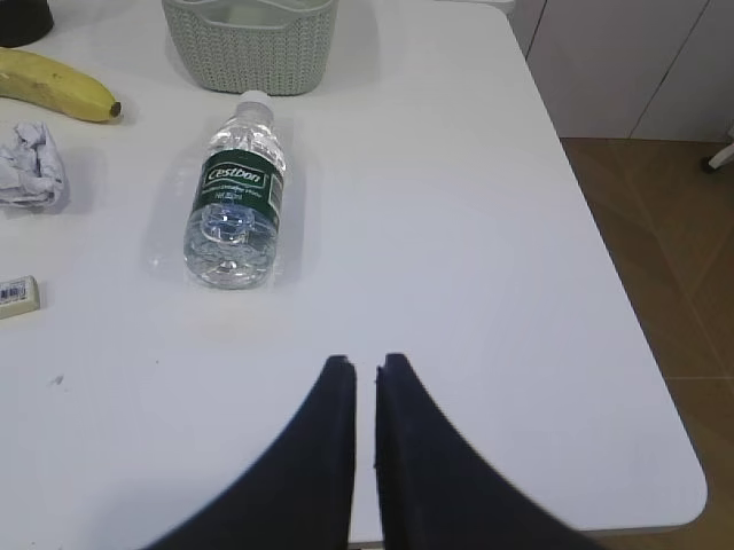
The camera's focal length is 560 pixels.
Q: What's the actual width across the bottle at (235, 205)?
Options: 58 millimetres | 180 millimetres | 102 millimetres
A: 58 millimetres
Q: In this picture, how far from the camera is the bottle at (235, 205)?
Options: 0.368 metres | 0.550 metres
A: 0.368 metres
